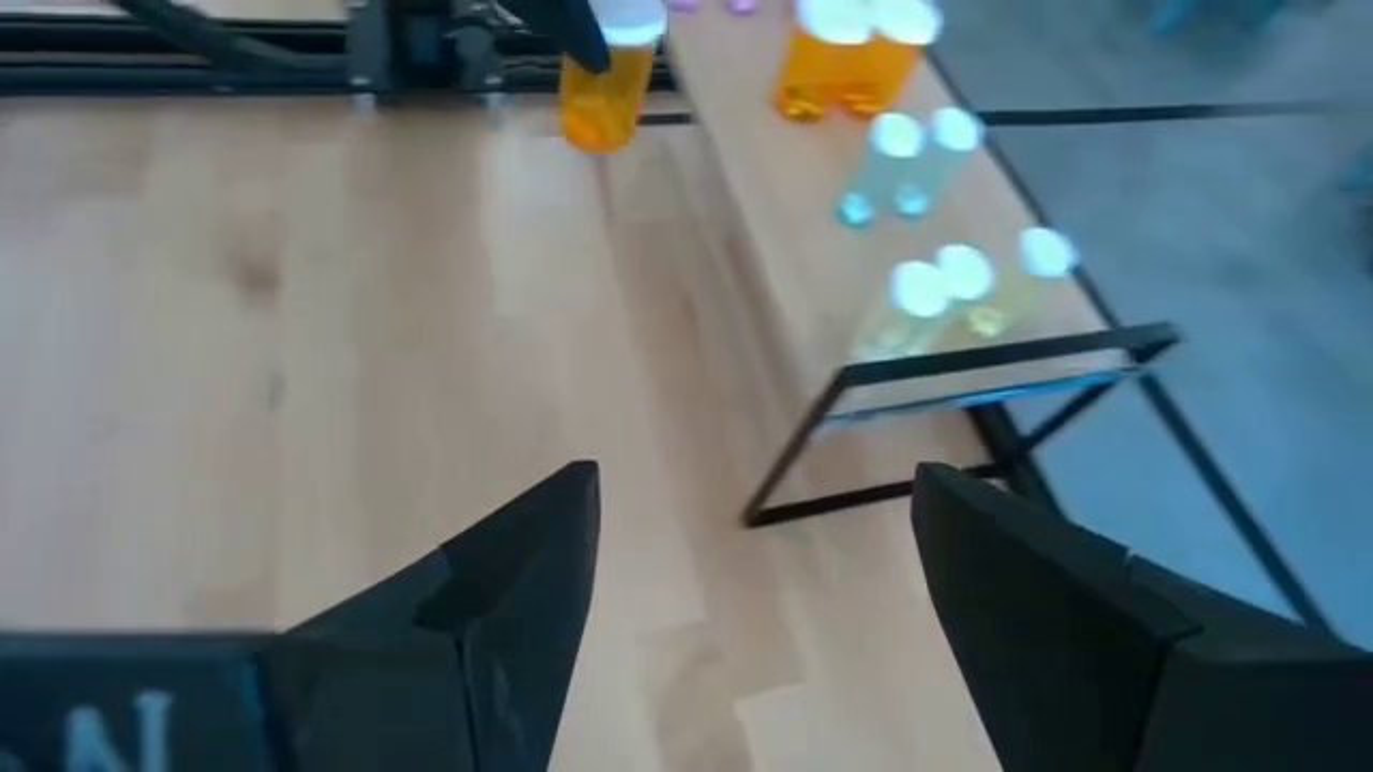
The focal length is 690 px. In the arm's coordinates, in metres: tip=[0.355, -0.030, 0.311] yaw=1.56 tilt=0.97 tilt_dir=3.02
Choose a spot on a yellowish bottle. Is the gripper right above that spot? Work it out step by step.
Yellowish bottle: at (603, 97)
Where the gripper would land: (610, 752)
Error right in the image ≈ -0.035 m
Error up in the image ≈ 0.253 m
Image right, in the arm's axes = (cos(yaw), sin(yaw)) = (cos(1.56), sin(1.56)) = (0.011, 1.000)
Image up, in the arm's axes = (-sin(yaw), cos(yaw)) = (-1.000, 0.011)
Move = error right × image right + error up × image up = -0.035 × (0.011, 1.000) + 0.253 × (-1.000, 0.011) = (-0.253, -0.032) m
Goal = tip + move = (0.355, -0.030) + (-0.253, -0.032) = (0.102, -0.062) m
Length of the move = √((-0.253)² + (-0.032)²) = 0.255 m
Lined up (within 0.02 m)? 0.255 ≥ 0.02, so no
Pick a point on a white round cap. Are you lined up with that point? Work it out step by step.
White round cap: at (917, 288)
Where the gripper would land: (610, 752)
Error right in the image ≈ 0.111 m
Error up in the image ≈ 0.163 m
Image right, in the arm's axes = (cos(yaw), sin(yaw)) = (cos(1.56), sin(1.56)) = (0.011, 1.000)
Image up, in the arm's axes = (-sin(yaw), cos(yaw)) = (-1.000, 0.011)
Move = error right × image right + error up × image up = 0.111 × (0.011, 1.000) + 0.163 × (-1.000, 0.011) = (-0.162, 0.113) m
Goal = tip + move = (0.355, -0.030) + (-0.162, 0.113) = (0.193, 0.083) m
Length of the move = √((-0.162)² + 0.113²) = 0.198 m
Lined up (within 0.02 m)? 0.198 ≥ 0.02, so no
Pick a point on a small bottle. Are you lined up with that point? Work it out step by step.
Small bottle: at (893, 131)
Where the gripper would land: (610, 752)
Error right in the image ≈ 0.118 m
Error up in the image ≈ 0.270 m
Image right, in the arm's axes = (cos(yaw), sin(yaw)) = (cos(1.56), sin(1.56)) = (0.011, 1.000)
Image up, in the arm's axes = (-sin(yaw), cos(yaw)) = (-1.000, 0.011)
Move = error right × image right + error up × image up = 0.118 × (0.011, 1.000) + 0.270 × (-1.000, 0.011) = (-0.269, 0.121) m
Goal = tip + move = (0.355, -0.030) + (-0.269, 0.121) = (0.086, 0.091) m
Length of the move = √((-0.269)² + 0.121²) = 0.295 m
Lined up (within 0.02 m)? 0.295 ≥ 0.02, so no
